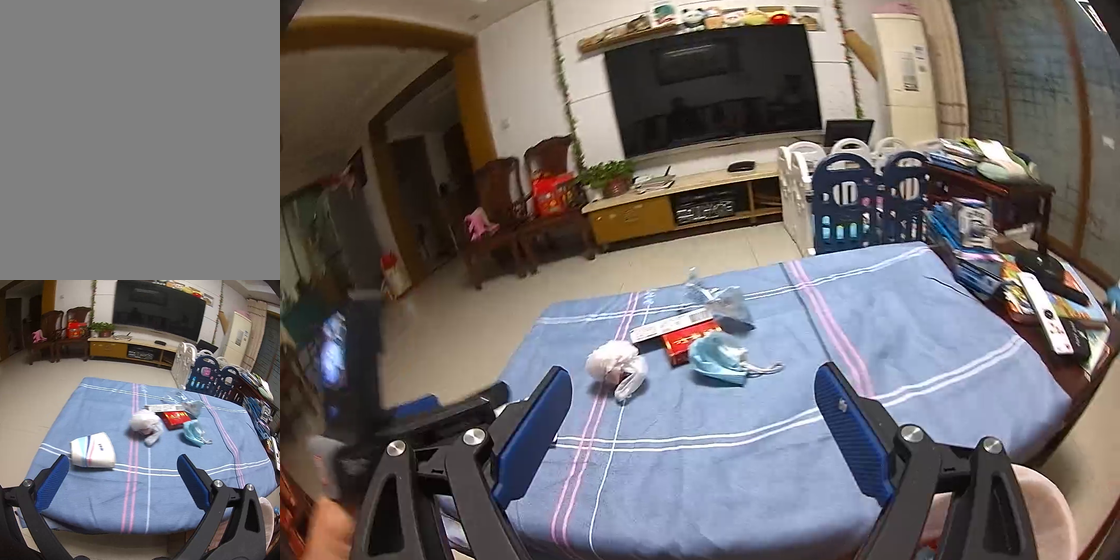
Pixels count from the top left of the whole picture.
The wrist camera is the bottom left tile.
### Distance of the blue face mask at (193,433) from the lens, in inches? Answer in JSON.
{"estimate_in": 13.1}

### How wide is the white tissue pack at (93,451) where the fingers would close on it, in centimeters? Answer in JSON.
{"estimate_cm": 8.7}

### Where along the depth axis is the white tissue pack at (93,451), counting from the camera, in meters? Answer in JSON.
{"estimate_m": 0.250}

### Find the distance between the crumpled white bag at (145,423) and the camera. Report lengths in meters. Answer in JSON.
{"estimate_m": 0.310}

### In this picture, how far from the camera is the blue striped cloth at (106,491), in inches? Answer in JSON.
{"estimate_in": 8.9}

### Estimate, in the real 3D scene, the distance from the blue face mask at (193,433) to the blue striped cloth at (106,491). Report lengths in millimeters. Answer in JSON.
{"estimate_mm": 273}

